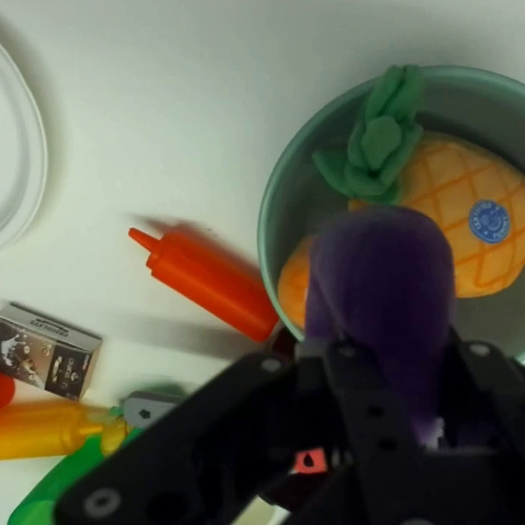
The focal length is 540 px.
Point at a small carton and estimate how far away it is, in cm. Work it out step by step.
Position in the image: (41, 353)
Opposite edges: (29, 384), (54, 319)
Size in the image = √((54 - 29)² + (384 - 319)²) = 70 px
True size ≈ 5.3 cm
Depth = focal length · true size / size in the image = 540 · 5.3 / 70 = 40.9 cm
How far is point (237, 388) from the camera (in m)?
0.112
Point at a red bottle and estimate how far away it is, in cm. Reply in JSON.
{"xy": [213, 284], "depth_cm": 35.3}
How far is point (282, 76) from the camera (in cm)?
33.1
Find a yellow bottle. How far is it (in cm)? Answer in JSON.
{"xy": [28, 430], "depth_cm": 41.0}
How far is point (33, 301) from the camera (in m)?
0.405
